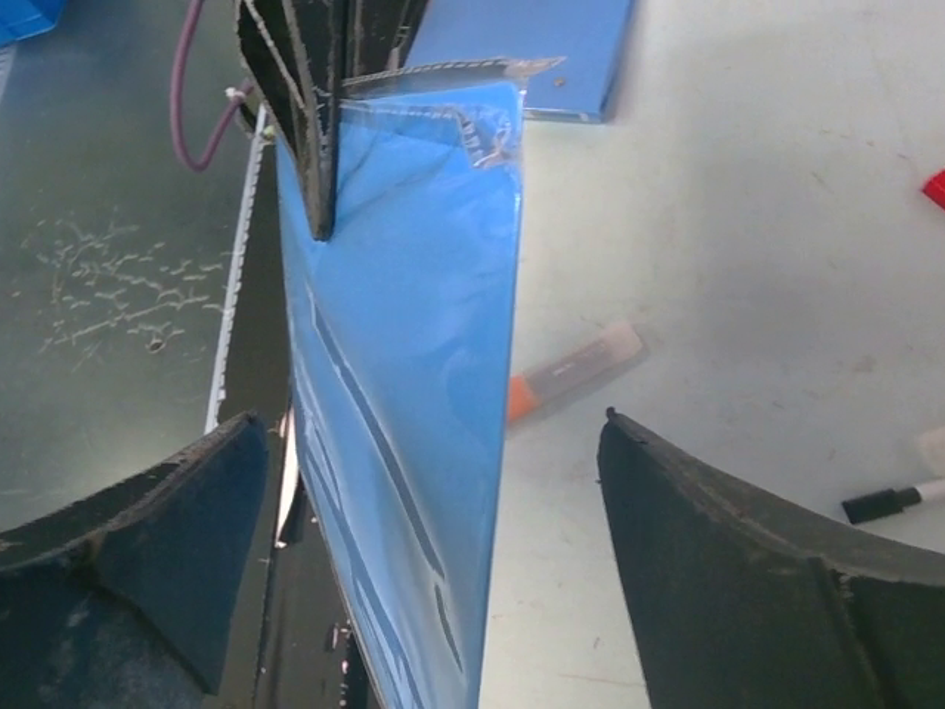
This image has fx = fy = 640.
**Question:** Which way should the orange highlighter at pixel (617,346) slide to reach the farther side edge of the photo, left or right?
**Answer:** left

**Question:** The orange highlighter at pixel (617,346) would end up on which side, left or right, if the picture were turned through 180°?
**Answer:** left

